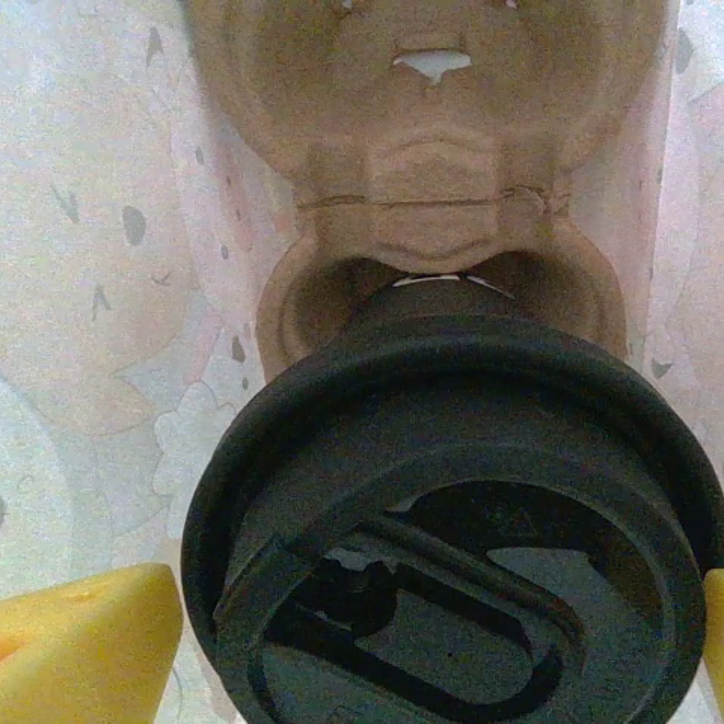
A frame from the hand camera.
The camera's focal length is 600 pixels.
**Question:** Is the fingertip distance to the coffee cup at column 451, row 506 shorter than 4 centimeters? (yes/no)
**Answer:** Yes.

